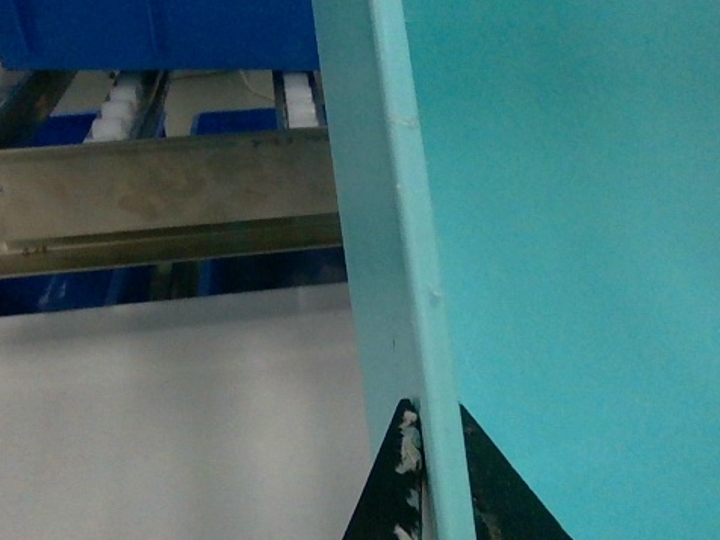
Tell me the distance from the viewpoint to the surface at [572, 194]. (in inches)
About 7.4 inches from the camera.
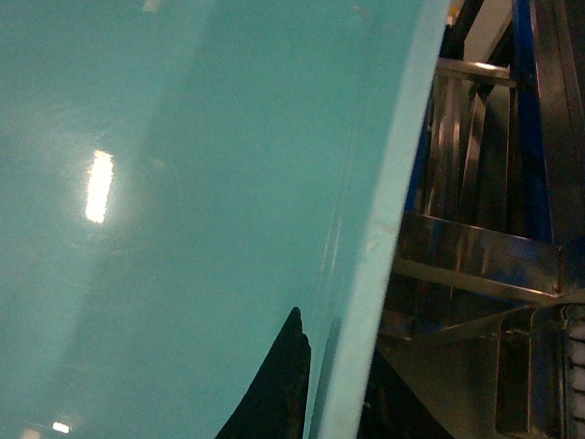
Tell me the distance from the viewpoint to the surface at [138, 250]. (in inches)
About 6.0 inches from the camera.
